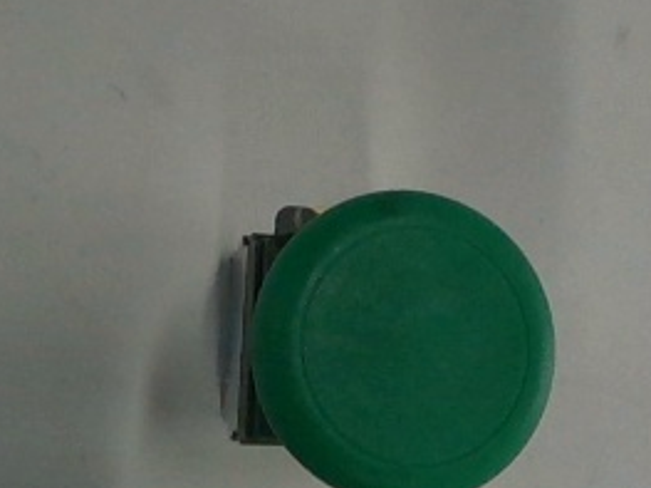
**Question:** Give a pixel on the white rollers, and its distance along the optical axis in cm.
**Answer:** I can't tell, because I don't see any white rollers.

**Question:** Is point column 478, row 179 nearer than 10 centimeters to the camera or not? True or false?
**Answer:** False.

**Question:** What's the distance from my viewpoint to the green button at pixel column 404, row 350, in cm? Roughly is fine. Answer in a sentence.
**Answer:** The range from the camera to the green button at pixel column 404, row 350 is 12 centimeters.

